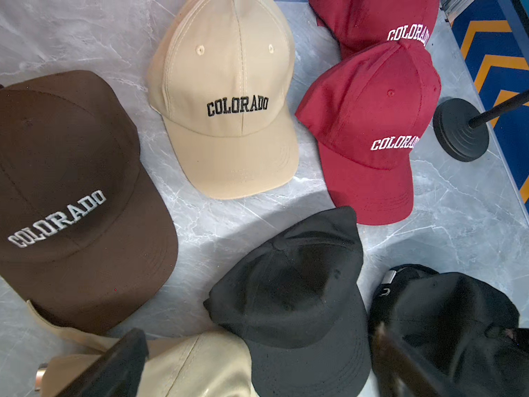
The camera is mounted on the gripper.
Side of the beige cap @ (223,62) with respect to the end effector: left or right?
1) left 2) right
1
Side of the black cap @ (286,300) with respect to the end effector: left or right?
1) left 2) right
2
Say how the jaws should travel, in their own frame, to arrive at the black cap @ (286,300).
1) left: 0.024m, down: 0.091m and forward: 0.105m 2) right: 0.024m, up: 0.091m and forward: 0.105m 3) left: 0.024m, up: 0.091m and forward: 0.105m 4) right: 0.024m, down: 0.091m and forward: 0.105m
4
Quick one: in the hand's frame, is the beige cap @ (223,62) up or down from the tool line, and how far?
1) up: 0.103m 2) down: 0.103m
1
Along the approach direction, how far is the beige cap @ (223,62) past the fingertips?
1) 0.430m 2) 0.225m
2
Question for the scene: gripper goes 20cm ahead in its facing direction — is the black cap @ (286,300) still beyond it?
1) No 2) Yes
1
